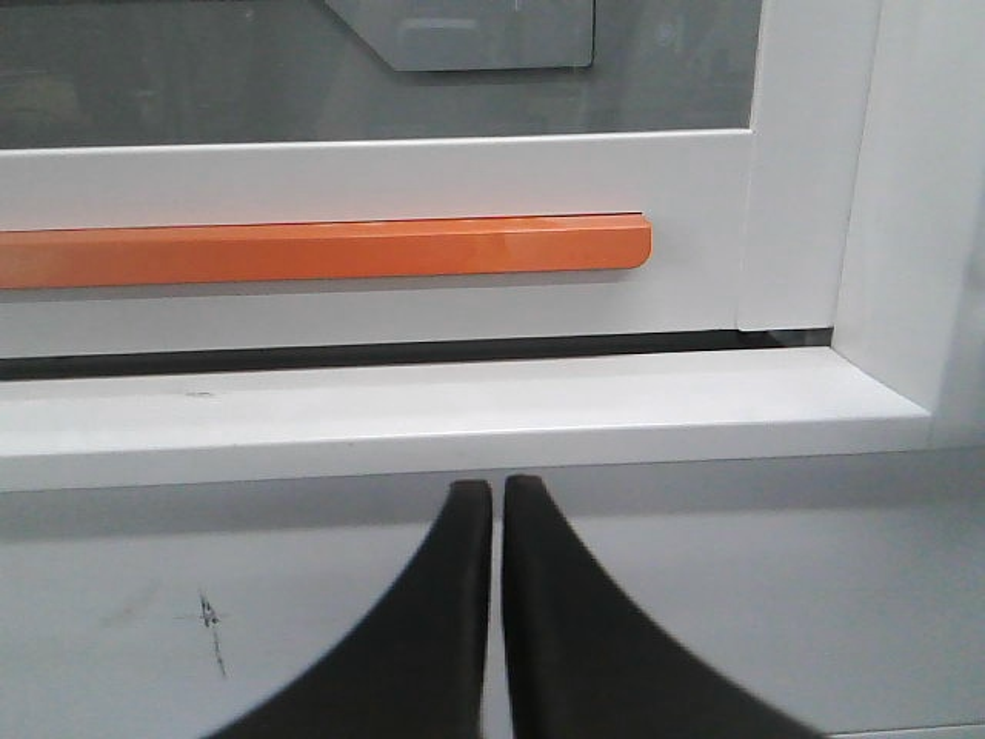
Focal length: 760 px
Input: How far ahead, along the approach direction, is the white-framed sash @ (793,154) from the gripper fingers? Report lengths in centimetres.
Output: 26.8
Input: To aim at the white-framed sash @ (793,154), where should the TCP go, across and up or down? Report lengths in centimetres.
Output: right: 14.3, up: 2.4
